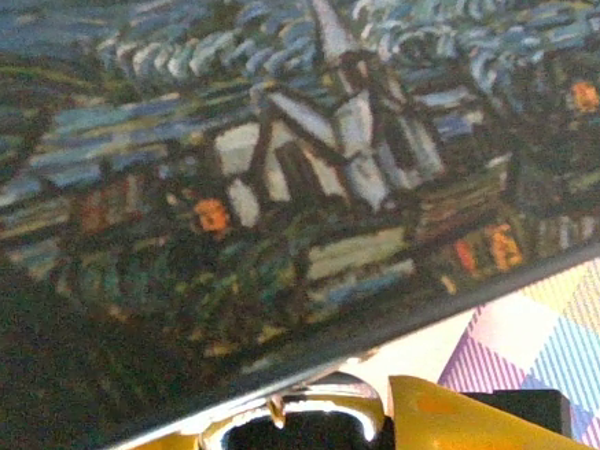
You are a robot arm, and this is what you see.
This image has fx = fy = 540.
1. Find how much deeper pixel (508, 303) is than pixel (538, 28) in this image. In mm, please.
677 millimetres
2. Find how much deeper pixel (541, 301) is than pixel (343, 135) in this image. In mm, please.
655 millimetres
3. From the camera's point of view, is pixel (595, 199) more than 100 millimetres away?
no
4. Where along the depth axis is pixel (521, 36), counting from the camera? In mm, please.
61 millimetres
